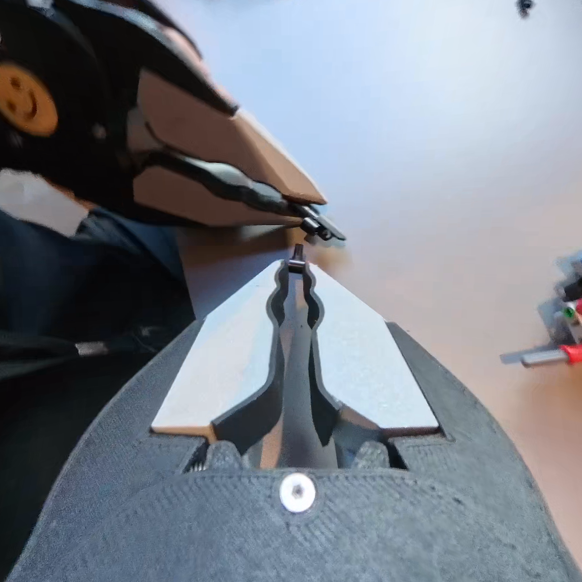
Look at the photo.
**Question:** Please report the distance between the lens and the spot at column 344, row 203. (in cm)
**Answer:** 17.7

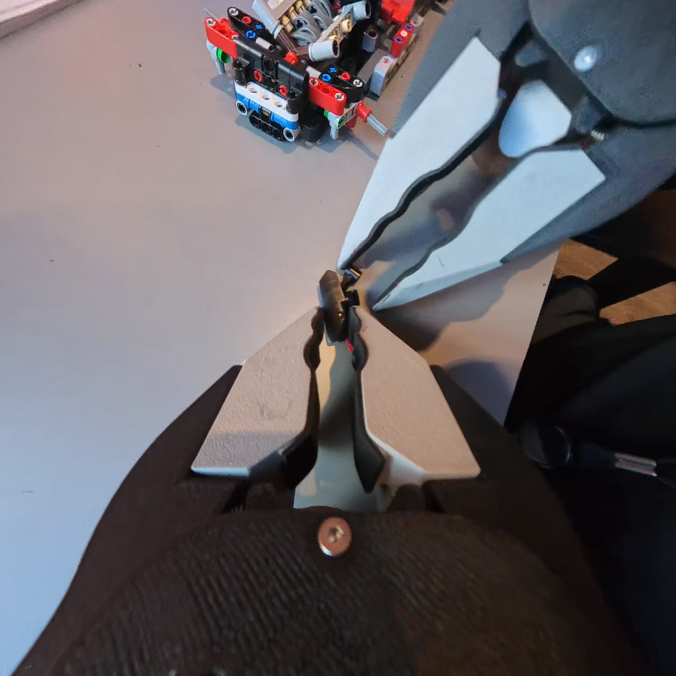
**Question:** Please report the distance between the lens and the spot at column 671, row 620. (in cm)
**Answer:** 11.5

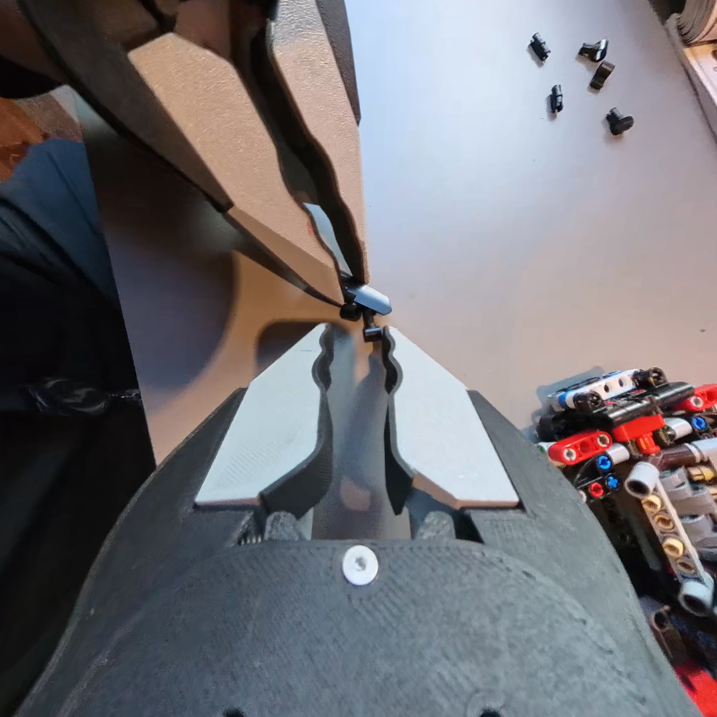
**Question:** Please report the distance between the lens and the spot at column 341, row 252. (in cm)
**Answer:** 14.8

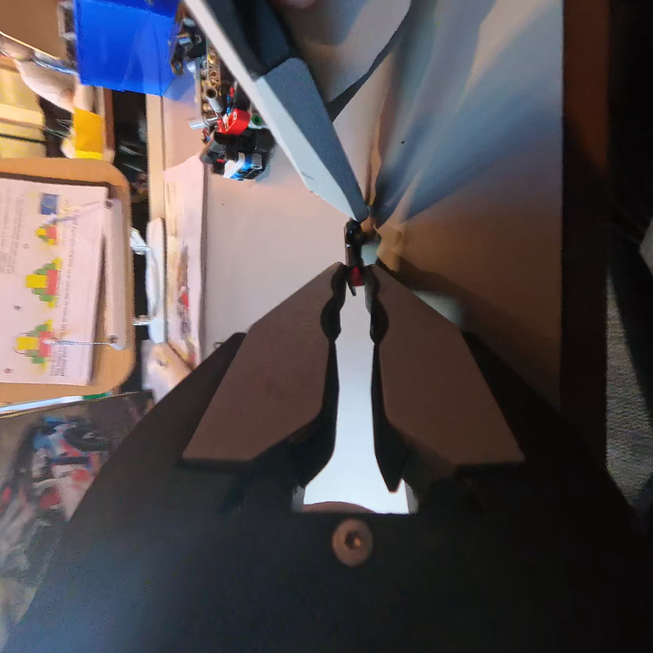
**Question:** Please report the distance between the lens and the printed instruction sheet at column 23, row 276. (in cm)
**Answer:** 52.3

